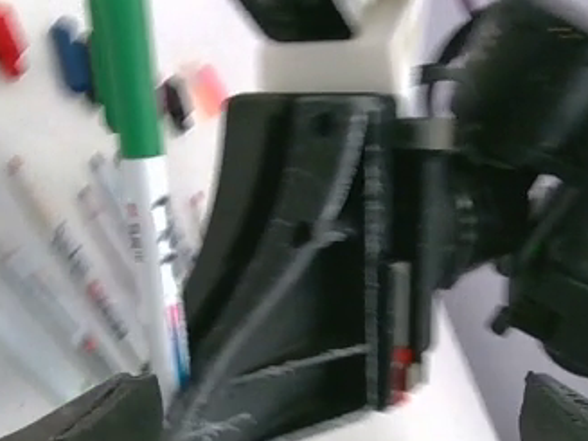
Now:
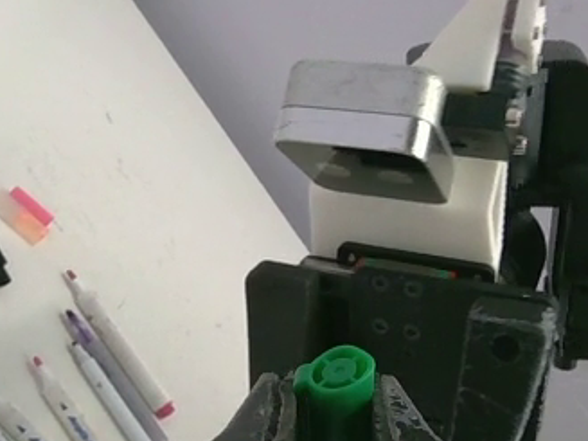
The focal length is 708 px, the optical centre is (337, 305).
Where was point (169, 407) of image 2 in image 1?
hidden
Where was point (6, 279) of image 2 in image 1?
[186, 127]
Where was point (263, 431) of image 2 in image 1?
on the gripper
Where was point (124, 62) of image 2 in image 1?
hidden
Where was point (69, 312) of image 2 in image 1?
hidden
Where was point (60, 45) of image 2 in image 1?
out of view
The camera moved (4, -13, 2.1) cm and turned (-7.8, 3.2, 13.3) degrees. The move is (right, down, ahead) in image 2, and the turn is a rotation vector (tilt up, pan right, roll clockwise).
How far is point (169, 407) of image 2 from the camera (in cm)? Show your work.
Same point in image 1: hidden, so can't triangulate
Estimated depth ≈ 45.0 cm
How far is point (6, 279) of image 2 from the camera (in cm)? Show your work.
Same point in image 1: (186, 127)
Lens distortion: small
Corrected for the turn = (186, 127) rotated by (7.8, -3.2, -13.3) degrees = (86, 65)
Disparity in y = 65 − 279 = -214 px
Pixels from centre = 65 − 305 = -240 px
Depth = (focal length × move down − pixels from centre × move ahead) ÷ disparity = (708 × (-13) − (-240) × 2.1) ÷ (-214) = (-9204 − (-504)) ÷ (-214) = -8700 ÷ (-214) = 40.7 cm
